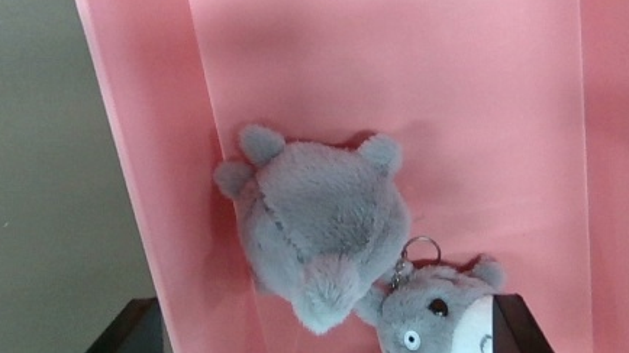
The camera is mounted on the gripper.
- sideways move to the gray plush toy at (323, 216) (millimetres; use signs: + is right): -8
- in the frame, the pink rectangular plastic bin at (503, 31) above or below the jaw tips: above
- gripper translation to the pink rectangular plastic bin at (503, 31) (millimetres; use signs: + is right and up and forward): [+91, +82, +162]
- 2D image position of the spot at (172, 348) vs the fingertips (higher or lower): lower
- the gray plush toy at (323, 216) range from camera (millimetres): 278
